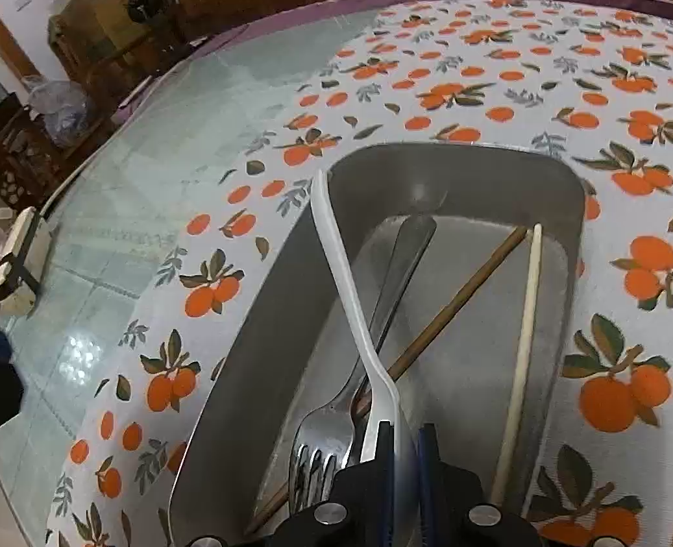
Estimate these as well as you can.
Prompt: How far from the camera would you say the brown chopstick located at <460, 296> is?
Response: around 7.4 in

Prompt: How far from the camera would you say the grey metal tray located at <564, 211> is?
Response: around 6.4 in

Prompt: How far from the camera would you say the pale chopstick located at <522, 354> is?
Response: around 6.1 in

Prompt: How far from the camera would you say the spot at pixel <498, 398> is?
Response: around 6.0 in

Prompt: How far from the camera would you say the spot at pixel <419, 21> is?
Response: around 17.3 in

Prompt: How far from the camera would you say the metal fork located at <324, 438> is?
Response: around 6.2 in

